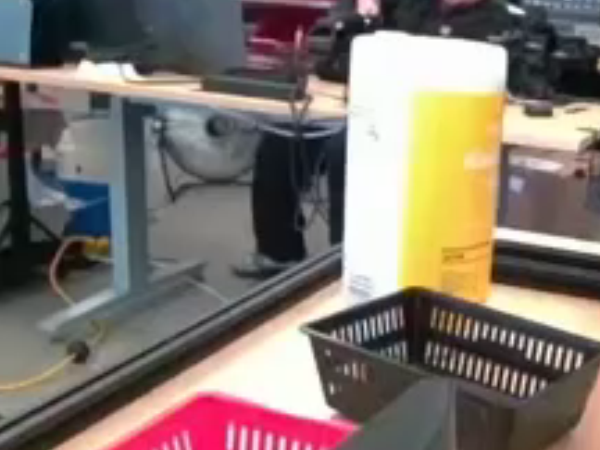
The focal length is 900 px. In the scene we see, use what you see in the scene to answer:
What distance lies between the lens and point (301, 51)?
260.6 cm

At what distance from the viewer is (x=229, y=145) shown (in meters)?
4.170

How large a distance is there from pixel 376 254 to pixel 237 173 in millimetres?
3576

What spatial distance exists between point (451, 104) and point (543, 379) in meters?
0.183

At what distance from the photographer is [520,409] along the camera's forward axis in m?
0.453

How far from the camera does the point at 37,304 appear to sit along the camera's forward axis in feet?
10.266

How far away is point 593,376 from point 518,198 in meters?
2.209

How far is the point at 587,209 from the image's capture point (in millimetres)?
2583

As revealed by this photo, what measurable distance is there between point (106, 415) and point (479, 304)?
0.759 ft

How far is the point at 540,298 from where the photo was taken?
729 mm

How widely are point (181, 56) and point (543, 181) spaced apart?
1094mm

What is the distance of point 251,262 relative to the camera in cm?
347.1

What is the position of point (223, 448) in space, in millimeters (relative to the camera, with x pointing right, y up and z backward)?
(-34, -105, -434)

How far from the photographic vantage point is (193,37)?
2.673m

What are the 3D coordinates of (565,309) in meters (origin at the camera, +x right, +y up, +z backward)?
(0.216, -0.069, -0.708)

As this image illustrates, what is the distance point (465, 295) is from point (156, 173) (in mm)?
3696

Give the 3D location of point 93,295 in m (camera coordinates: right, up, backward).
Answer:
(-0.657, -0.238, -3.161)

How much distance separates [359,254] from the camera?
2.062 feet
